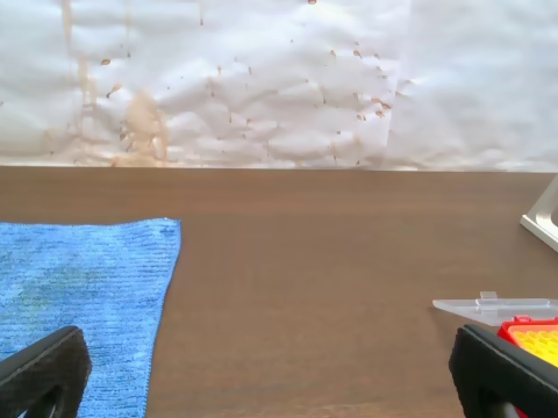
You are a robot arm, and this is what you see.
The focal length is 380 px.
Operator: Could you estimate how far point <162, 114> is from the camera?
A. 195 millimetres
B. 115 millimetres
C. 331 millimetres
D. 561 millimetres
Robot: D.
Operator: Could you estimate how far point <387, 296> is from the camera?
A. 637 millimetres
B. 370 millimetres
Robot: B.
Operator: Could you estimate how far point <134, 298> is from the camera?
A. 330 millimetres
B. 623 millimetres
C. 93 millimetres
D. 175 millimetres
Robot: A.
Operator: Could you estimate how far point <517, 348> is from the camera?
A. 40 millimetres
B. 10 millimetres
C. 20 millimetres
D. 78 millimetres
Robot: D.
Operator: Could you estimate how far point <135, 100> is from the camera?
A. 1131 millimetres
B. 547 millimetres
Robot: B.
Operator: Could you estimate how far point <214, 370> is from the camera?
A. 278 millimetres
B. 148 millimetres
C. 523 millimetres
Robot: A.
